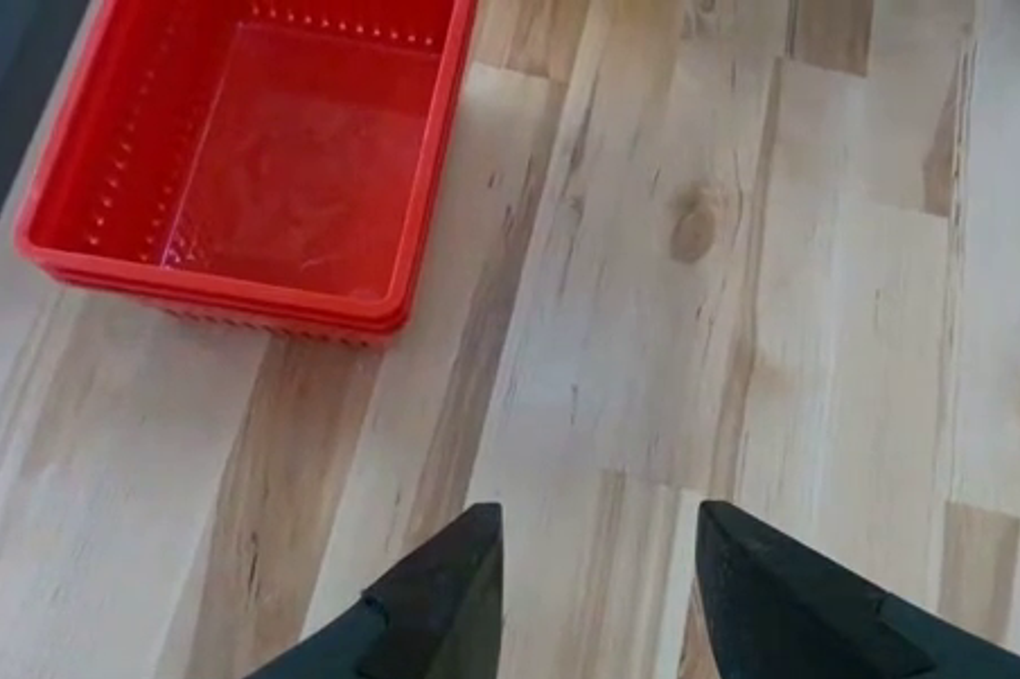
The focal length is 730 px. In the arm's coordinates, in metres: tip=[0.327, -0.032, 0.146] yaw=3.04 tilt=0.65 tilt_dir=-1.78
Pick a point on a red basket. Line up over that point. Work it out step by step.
Red basket: pixel (256, 147)
Spot straight below the gripper: (537, 599)
Gap right in the image ≈ -0.113 m
Gap up in the image ≈ 0.174 m
Image right, in the arm's axes = (cos(yaw), sin(yaw)) = (cos(3.04), sin(3.04)) = (-0.995, 0.101)
Image up, in the arm's axes = (-sin(yaw), cos(yaw)) = (-0.101, -0.995)
Move = gap right × image right + gap up × image up = -0.113 × (-0.995, 0.101) + 0.174 × (-0.101, -0.995) = (0.095, -0.185) m
Target = tip + move = (0.327, -0.032) + (0.095, -0.185) = (0.422, -0.217) m
Distance to move = √(0.095² + (-0.185)²) = 0.208 m
Already lined up (within 0.02 m)? 0.208 ≥ 0.02, so no
